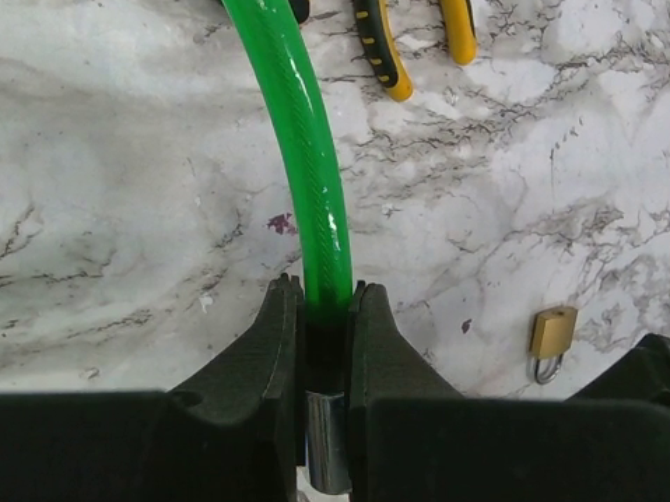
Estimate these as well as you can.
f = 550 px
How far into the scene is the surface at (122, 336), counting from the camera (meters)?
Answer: In camera coordinates, the surface at (122, 336) has a depth of 0.225m.
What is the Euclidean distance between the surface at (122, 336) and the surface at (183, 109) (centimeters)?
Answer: Measured point to point, the surface at (122, 336) and the surface at (183, 109) are 9.4cm apart.
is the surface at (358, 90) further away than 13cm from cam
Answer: Yep.
